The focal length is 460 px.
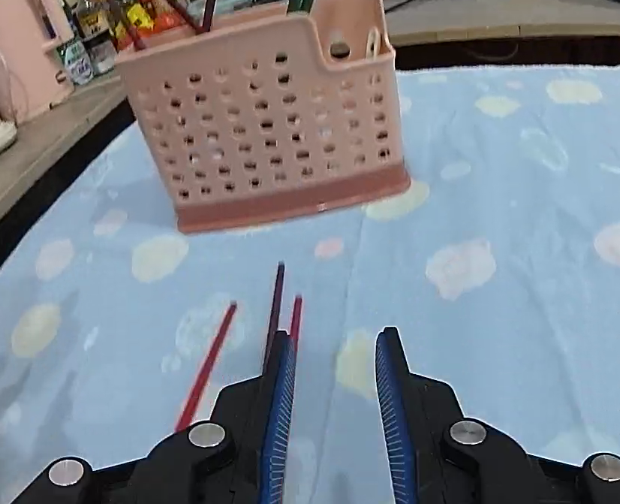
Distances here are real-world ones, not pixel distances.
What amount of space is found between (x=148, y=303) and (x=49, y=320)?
0.095 m

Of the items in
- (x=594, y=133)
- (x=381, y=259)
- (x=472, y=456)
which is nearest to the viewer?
(x=472, y=456)

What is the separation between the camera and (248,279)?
0.303m

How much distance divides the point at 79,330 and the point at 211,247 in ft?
0.383

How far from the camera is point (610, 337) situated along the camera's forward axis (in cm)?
20.0

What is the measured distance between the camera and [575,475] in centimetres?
6.6

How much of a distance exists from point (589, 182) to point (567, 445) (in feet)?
0.672

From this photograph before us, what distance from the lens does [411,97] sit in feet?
1.488

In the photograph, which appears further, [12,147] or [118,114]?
[118,114]

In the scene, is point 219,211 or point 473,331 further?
point 219,211

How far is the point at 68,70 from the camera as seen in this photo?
767mm

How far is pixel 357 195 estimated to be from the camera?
1.114 ft

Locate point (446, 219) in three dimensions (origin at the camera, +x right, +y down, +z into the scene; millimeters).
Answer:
(91, -21, 299)

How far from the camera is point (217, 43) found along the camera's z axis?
10.30 inches

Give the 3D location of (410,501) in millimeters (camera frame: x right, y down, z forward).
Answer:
(16, 41, 67)

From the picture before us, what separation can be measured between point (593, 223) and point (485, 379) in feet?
0.456

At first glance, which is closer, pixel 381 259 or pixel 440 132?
pixel 381 259

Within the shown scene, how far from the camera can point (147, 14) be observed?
940mm

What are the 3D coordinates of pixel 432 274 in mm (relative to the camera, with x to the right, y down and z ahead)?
(72, 14, 267)

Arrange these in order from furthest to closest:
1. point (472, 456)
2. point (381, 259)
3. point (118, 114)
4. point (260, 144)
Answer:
point (118, 114) → point (260, 144) → point (381, 259) → point (472, 456)

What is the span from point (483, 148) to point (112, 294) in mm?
312

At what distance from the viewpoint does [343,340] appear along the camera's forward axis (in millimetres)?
248
